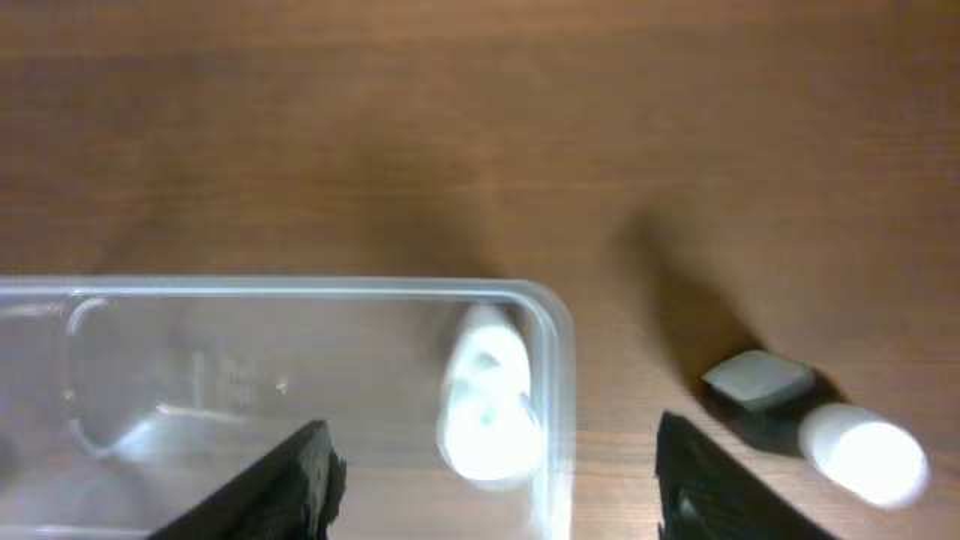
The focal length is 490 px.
Prompt: Which word, left or right, makes 'the white cap @ (864, 452) is not to the ___ of the gripper' true from the camera's view?
Response: left

Prompt: If this image were displayed normally, would the part of the container @ (168, 372) show up on the right or left half?
Response: left

Prompt: To make the centring error on the container @ (168, 372) worse, should the camera be rotated right or left?
Response: right

Prompt: Suppose a toy car drives from the white cap @ (864, 452) straight to the photo's left side. Does it have to cross the middle of the photo?
Response: yes

